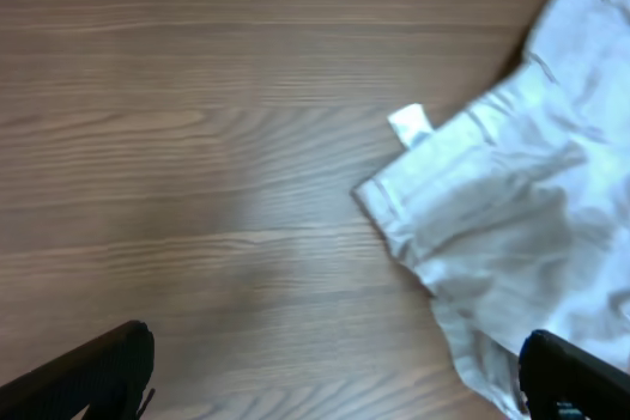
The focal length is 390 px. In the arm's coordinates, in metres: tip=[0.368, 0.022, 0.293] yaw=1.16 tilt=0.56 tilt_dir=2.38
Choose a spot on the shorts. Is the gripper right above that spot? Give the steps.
Shorts: pixel (552, 217)
Where the gripper would land: (272, 259)
Error right in the picture: about 0.316 m
Error up in the picture: about 0.047 m
Picture right, in the arm's axes = (cos(yaw), sin(yaw)) = (cos(1.16), sin(1.16)) = (0.399, 0.917)
Picture up, in the arm's axes = (-sin(yaw), cos(yaw)) = (-0.917, 0.399)
Move = error right * picture right + error up * picture up = 0.316 * (0.399, 0.917) + 0.047 * (-0.917, 0.399) = (0.083, 0.309) m
New position = tip + move = (0.368, 0.022) + (0.083, 0.309) = (0.451, 0.331) m
Distance to move = sqrt(0.083^2 + 0.309^2) = 0.320 m
Lined up (within 0.02 m)? 0.320 >= 0.02, so no
